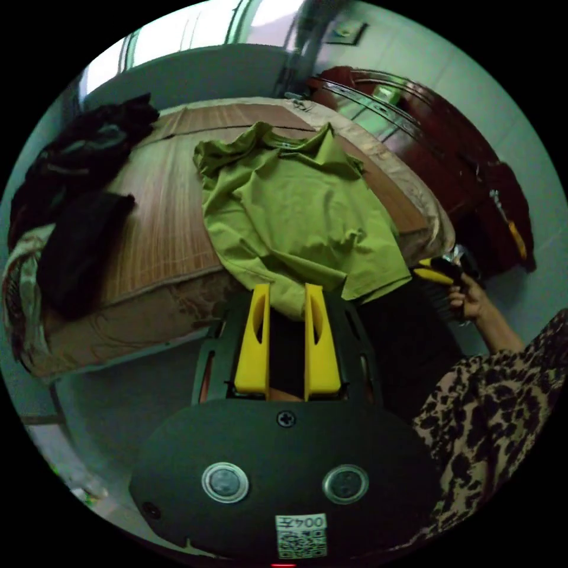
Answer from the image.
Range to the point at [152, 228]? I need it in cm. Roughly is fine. About 36cm.
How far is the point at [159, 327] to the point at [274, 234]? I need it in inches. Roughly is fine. About 16in.
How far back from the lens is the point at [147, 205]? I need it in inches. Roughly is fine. About 15in.
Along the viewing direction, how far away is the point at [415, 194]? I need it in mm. About 710mm.
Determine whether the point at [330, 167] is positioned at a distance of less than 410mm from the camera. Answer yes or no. No.
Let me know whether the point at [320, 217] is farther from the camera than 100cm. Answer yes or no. No.
